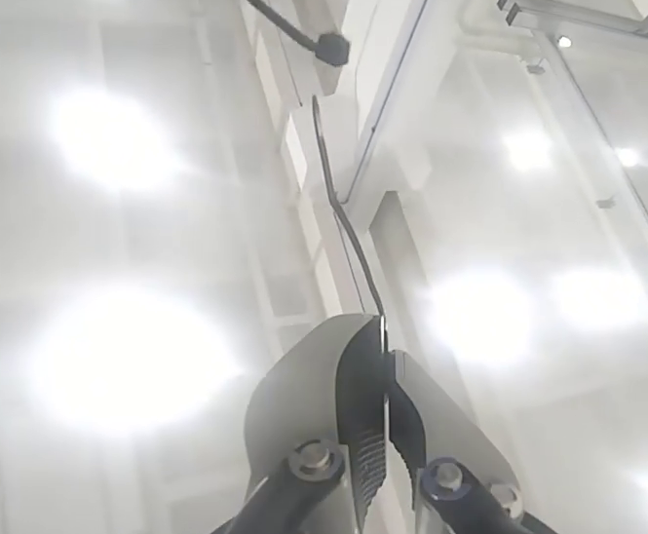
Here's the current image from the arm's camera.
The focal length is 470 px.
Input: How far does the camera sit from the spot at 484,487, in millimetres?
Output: Close to 83 mm.
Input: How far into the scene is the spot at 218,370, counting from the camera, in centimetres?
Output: The spot at 218,370 sits about 471.9 cm away.
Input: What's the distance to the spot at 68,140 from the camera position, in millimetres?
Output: Approximately 5519 mm.
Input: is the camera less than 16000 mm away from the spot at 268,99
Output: yes
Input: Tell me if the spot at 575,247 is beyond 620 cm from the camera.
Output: no
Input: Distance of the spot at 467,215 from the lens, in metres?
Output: Maybe 5.078 m.
